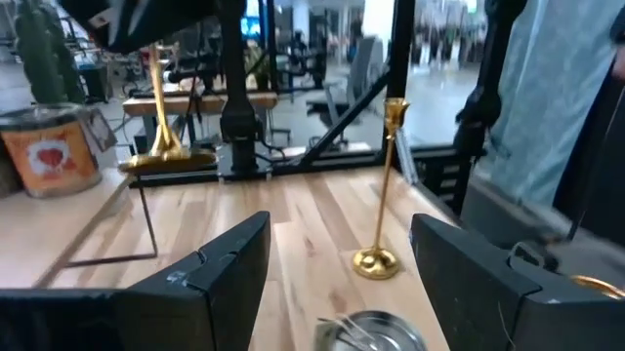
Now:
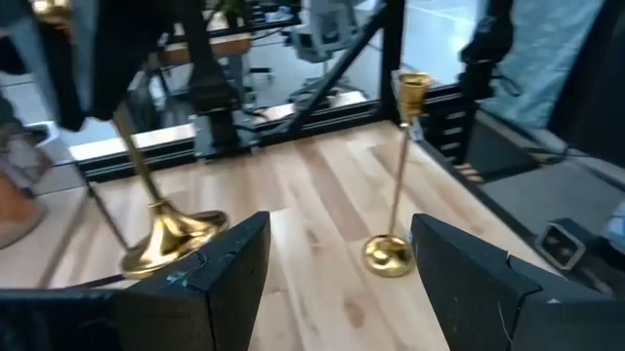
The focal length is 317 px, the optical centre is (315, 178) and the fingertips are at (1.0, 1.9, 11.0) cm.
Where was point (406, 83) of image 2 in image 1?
[390, 103]
